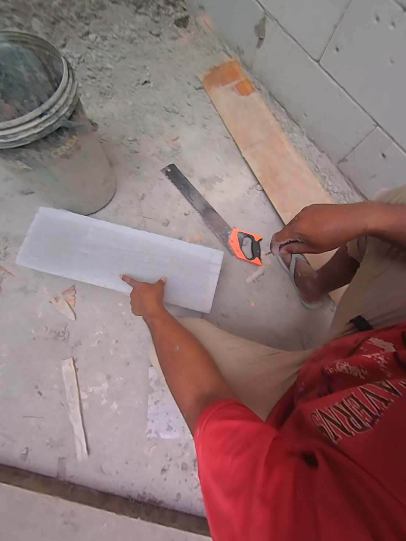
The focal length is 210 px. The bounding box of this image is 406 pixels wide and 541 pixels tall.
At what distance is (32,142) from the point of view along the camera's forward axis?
1.596ft

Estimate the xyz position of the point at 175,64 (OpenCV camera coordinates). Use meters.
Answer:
(-0.131, -0.985, 0.988)

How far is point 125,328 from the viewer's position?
2.408 ft

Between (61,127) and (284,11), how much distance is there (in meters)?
0.876

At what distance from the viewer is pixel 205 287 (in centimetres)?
62.0

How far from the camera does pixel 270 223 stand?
0.828 m

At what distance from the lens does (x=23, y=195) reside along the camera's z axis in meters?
0.820

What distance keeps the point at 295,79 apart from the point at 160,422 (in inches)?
52.40

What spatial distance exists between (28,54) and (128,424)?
110.2 cm

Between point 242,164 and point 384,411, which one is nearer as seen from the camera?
point 384,411

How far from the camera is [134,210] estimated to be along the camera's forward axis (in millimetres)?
823

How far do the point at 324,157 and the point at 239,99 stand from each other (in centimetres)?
44.5

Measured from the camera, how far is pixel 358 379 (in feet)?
0.958

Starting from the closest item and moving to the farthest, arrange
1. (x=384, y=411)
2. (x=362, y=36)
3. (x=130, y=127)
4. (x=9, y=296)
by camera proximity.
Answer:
(x=384, y=411) < (x=362, y=36) < (x=9, y=296) < (x=130, y=127)

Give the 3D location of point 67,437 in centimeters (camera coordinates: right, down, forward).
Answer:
(-43.1, 53.0, 65.5)

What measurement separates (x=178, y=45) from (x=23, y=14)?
0.644m

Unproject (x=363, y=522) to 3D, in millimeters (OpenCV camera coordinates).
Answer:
(105, 165, 136)

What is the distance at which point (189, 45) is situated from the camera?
1.020m

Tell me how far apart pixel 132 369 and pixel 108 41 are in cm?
149.5

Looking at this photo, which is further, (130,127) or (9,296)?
(130,127)

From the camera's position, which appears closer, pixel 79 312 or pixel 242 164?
pixel 79 312

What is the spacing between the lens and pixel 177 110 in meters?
0.916

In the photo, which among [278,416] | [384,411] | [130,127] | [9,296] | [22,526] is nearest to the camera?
[384,411]
